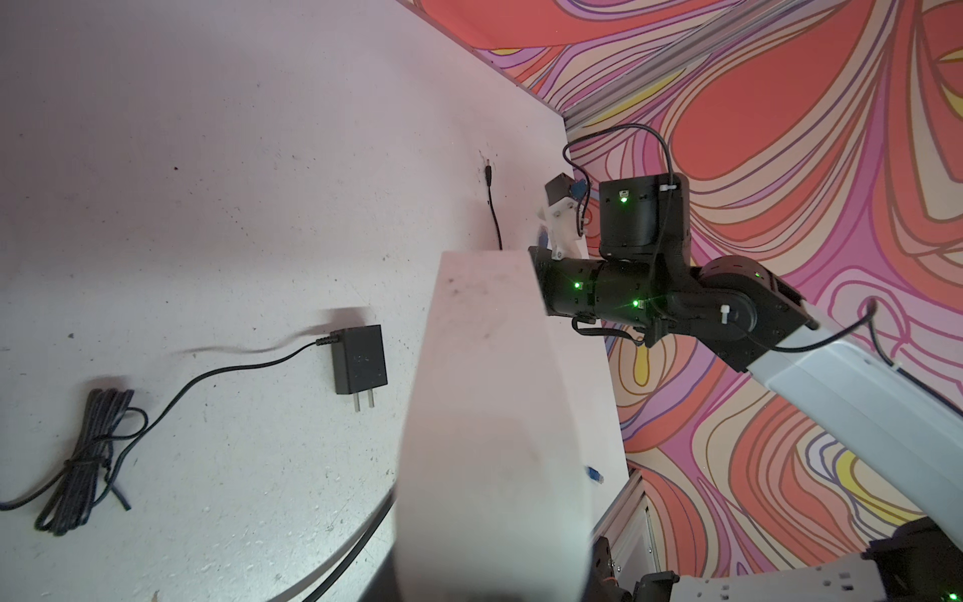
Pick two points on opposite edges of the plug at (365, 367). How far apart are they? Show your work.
Physical size ≈ 4.0 cm
Edges: (334, 372), (385, 365)
Size in the image = √((385 - 334)² + (372 - 365)²) = 51 px
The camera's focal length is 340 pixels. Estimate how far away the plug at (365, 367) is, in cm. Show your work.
Distance from the camera = focal length × physical size / size in the image = 340 × 4.0 / 51 = 26.7 cm
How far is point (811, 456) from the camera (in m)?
0.530
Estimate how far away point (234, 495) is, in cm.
21.9
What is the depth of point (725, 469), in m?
0.608
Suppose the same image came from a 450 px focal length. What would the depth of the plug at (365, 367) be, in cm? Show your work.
Distance from the camera = focal length × physical size / size in the image = 450 × 4.0 / 51 = 35.3 cm
